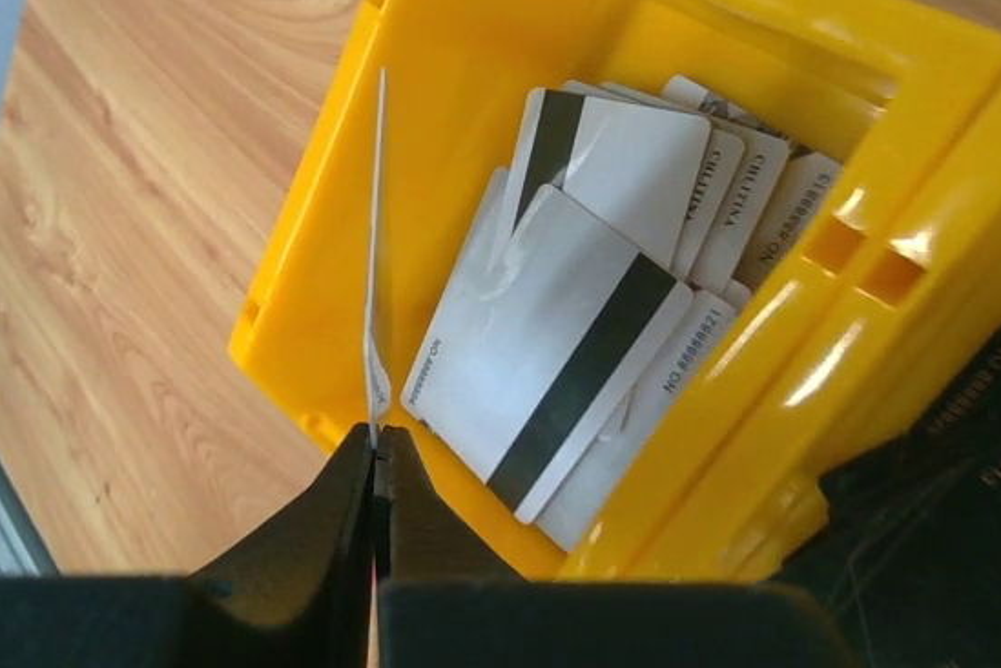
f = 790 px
Hey, how wide's the card near (520, 378)? Use cm. Just the number.
4.9
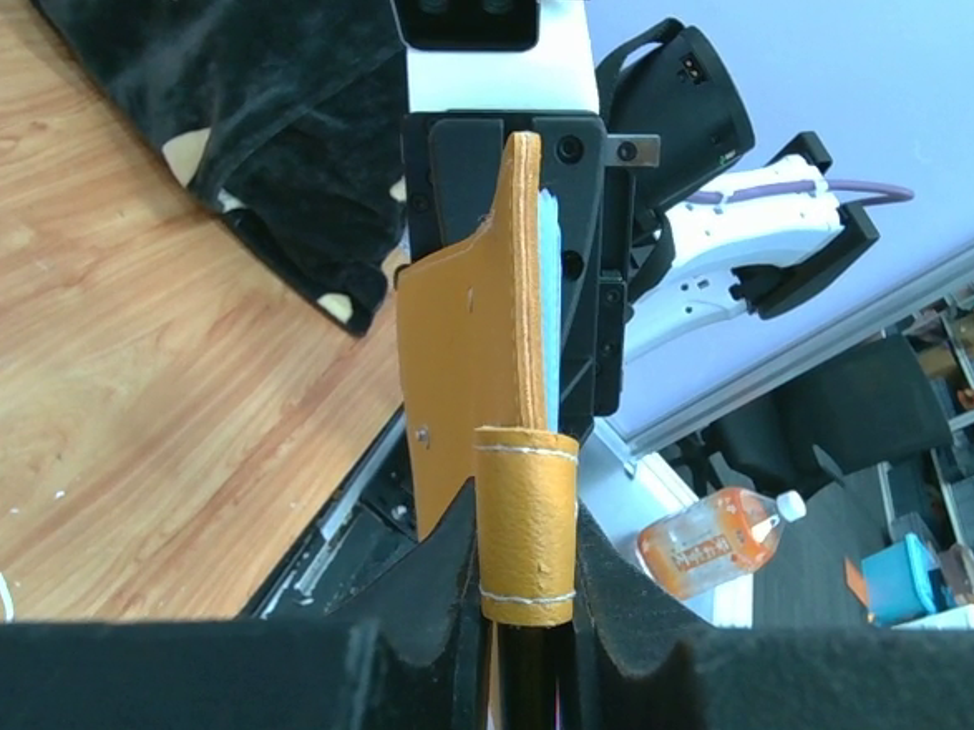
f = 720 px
Hey, how wide's the leather near (528, 460)? Use cm. Just the number.
1.3
